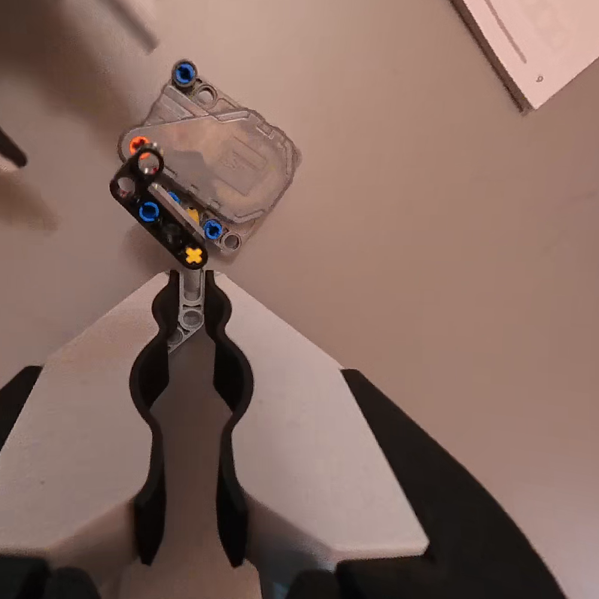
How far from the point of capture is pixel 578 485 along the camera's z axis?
0.773ft

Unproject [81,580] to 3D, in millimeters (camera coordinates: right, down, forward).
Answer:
(-27, 34, 53)

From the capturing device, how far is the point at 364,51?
0.172m

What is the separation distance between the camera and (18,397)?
77 mm

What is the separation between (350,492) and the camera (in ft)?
0.240

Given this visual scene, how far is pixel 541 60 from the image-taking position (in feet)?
0.606

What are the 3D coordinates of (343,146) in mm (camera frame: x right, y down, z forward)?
(12, -52, 177)

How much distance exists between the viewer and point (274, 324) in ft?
0.357

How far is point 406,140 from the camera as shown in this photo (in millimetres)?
182

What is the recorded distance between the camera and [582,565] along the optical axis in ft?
0.812

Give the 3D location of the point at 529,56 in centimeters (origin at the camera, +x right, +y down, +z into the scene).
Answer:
(7.1, -7.9, 18.4)

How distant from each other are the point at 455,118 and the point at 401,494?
0.147 meters

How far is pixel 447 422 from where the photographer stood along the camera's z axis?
0.213 meters
